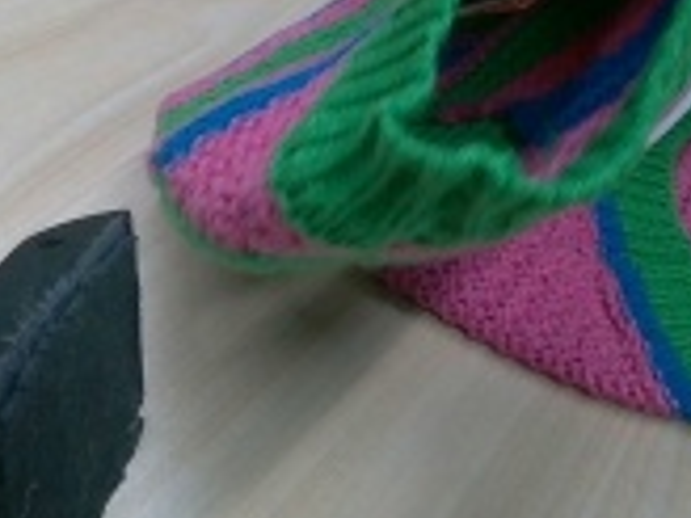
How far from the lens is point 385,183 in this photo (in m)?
0.110

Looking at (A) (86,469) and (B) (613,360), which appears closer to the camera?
(A) (86,469)

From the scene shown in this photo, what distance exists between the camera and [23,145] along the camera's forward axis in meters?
0.212

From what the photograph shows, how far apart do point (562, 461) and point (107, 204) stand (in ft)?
0.361

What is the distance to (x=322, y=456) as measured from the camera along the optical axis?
16.9 cm

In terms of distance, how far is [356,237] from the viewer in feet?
0.384

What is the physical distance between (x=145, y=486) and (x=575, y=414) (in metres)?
0.083

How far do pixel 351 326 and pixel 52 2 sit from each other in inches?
5.15

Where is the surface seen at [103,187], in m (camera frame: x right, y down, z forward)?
(-0.054, -0.016, 0.206)

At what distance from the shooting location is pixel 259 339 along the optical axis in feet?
0.605

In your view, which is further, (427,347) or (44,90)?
(44,90)

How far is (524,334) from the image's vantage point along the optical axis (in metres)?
0.189

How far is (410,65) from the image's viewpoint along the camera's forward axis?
0.106 m

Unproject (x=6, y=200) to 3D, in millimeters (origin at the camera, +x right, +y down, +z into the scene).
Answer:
(-74, -13, 200)

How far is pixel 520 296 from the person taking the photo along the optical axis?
0.194 metres

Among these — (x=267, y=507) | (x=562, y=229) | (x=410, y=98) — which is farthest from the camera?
(x=562, y=229)

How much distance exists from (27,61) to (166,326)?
9.1 centimetres

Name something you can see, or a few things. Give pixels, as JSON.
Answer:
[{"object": "hat", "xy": [570, 111]}]
